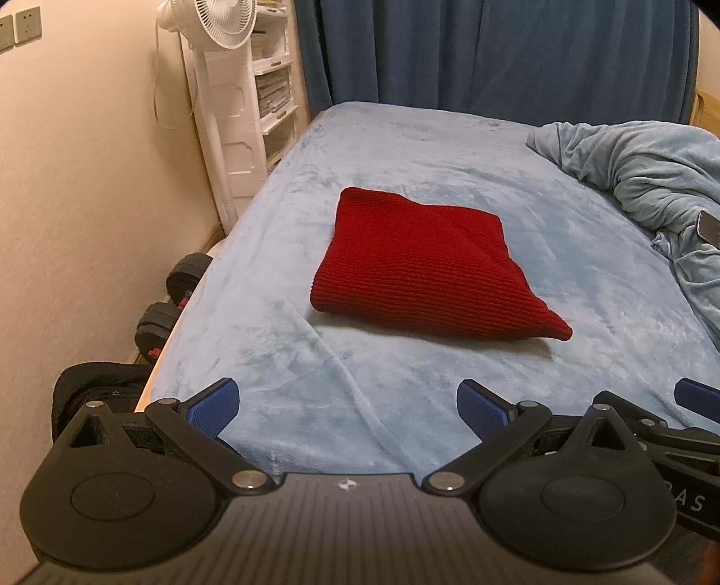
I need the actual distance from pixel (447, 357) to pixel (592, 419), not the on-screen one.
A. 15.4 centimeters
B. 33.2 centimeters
B.
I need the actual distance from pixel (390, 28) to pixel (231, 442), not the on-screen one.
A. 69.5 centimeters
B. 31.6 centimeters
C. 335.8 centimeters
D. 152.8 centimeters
D.
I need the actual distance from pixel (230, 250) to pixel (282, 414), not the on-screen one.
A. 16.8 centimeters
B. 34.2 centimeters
B.
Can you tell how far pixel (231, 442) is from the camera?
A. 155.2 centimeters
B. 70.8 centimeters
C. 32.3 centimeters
C.
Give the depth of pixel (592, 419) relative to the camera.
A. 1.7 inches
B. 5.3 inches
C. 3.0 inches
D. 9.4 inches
C.
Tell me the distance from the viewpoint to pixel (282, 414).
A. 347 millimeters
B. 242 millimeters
A.
